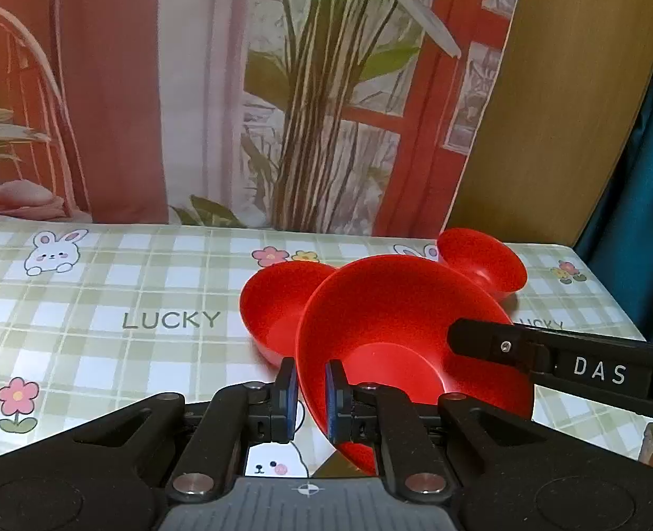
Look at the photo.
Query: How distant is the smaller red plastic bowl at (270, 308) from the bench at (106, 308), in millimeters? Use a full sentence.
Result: The segment joining the bench at (106, 308) and the smaller red plastic bowl at (270, 308) has a length of 154 millimeters.
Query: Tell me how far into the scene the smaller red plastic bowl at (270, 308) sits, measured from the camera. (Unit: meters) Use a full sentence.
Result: The camera sees the smaller red plastic bowl at (270, 308) at a depth of 0.34 meters.
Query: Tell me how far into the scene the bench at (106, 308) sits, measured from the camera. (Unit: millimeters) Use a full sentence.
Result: The bench at (106, 308) lies at roughly 324 millimeters from the camera.
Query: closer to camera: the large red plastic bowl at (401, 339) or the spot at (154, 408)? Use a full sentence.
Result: Comparing the large red plastic bowl at (401, 339) and the spot at (154, 408), the smaller distance from the camera belongs to the spot at (154, 408).
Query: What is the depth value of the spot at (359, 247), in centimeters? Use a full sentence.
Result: The depth of the spot at (359, 247) is 48 centimeters.
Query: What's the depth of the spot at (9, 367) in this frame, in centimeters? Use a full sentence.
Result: Looking through the camera, the spot at (9, 367) is about 24 centimeters away.
